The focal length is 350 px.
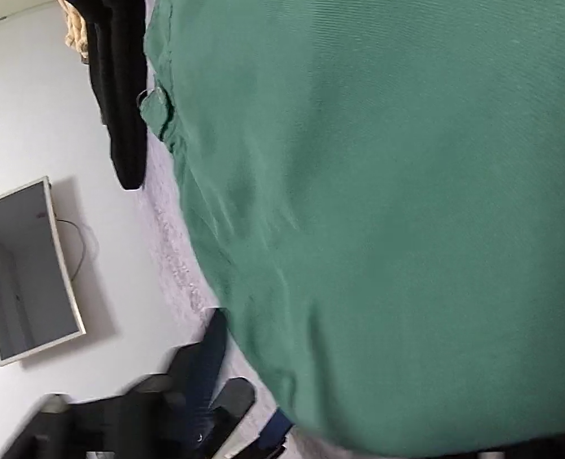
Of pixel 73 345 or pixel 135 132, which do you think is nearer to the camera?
pixel 135 132

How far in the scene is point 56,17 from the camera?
1733mm

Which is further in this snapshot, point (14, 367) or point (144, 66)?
point (14, 367)

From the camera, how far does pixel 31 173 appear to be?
1310mm

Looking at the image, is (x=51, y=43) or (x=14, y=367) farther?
(x=51, y=43)

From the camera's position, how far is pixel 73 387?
1065mm

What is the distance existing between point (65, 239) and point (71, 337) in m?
0.42

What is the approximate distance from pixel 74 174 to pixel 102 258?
43.7 cm

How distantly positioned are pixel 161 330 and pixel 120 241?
404 mm

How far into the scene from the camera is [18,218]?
1.18 metres

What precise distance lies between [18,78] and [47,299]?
4.430 feet

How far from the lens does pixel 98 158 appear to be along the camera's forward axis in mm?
1451

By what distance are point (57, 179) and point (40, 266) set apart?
0.43m

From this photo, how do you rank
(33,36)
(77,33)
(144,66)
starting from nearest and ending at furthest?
(144,66), (77,33), (33,36)

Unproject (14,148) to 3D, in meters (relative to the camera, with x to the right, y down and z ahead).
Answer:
(-1.334, -0.399, 1.316)

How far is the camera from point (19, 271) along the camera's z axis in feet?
3.63

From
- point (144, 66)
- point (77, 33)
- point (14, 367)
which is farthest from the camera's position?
point (14, 367)

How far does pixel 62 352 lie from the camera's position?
3.616 feet

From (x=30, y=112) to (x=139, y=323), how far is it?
49.62 inches

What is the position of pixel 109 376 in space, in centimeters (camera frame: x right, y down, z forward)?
(-66.8, 56.0, 113.2)

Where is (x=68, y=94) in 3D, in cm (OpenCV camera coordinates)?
(-116.5, -72.3, 152.2)

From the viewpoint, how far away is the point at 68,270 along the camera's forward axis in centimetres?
123.3

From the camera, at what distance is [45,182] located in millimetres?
1269
